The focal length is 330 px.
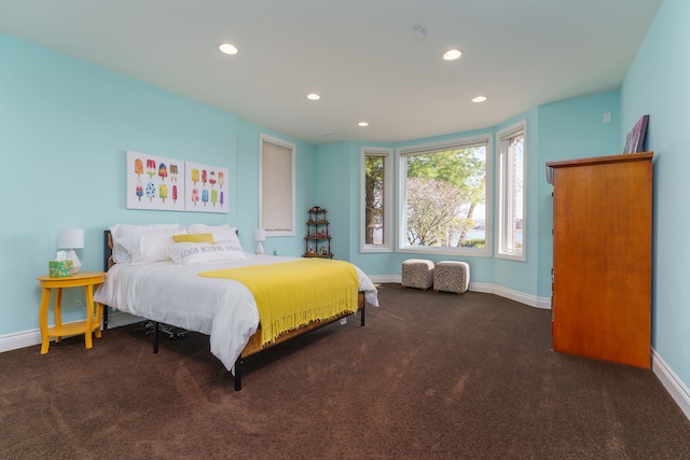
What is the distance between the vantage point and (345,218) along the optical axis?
236 inches

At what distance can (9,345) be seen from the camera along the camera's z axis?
2.72 m

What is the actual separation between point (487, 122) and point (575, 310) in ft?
10.5

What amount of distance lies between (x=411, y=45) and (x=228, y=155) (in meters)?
2.81

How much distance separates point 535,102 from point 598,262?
2.45m

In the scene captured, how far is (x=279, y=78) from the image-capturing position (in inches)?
137

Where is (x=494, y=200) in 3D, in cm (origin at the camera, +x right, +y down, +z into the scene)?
(230, -45, 511)

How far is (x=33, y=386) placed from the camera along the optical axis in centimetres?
212

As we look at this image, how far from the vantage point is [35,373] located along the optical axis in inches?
91.0

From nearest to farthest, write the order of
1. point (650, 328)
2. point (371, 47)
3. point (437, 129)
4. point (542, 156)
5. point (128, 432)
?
point (128, 432)
point (650, 328)
point (371, 47)
point (542, 156)
point (437, 129)

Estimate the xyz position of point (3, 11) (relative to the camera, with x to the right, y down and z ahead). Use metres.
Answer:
(-2.49, -1.60, 2.42)

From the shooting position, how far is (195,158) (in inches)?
163

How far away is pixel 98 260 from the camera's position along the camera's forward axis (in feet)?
10.8

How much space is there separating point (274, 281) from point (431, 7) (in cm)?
228

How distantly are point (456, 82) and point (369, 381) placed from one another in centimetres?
310

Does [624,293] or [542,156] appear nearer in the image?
[624,293]

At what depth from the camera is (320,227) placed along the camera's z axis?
6234 millimetres

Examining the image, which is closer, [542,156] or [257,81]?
[257,81]

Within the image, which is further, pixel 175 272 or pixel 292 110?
pixel 292 110

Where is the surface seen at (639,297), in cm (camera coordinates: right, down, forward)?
(213, 49, 240)

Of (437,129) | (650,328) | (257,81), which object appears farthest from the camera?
(437,129)

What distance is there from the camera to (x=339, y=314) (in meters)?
3.13

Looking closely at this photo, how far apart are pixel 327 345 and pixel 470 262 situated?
3346 millimetres
